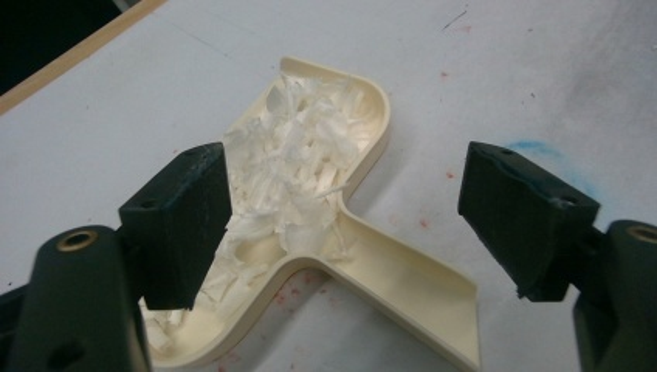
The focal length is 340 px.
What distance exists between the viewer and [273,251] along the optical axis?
0.164 m

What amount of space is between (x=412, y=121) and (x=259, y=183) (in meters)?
0.091

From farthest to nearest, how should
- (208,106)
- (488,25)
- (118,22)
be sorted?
1. (118,22)
2. (208,106)
3. (488,25)

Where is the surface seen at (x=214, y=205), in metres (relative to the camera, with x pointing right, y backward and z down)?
(-0.033, -0.098, 0.006)

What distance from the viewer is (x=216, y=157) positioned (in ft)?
0.326

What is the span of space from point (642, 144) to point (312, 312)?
16.4 centimetres

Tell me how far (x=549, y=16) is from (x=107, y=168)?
1.000ft

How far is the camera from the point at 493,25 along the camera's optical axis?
21.2 cm

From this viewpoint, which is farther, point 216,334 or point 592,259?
point 216,334

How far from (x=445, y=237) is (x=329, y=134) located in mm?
75

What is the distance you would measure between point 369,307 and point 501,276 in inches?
2.16

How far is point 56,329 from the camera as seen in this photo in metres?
0.051

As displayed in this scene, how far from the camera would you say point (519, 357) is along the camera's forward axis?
12.0 cm

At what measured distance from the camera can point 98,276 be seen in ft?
0.203

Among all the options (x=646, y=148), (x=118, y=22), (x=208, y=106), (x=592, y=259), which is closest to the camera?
(x=592, y=259)

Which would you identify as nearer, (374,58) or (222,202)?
(222,202)

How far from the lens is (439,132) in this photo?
17.9 centimetres

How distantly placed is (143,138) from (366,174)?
168 mm

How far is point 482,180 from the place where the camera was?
0.317ft

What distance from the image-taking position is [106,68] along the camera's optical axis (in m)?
0.309

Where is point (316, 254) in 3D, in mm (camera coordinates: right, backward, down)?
(-5, -156, 32)

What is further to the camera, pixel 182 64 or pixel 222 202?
pixel 182 64

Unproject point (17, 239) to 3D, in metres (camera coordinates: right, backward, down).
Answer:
(-0.202, -0.217, 0.035)
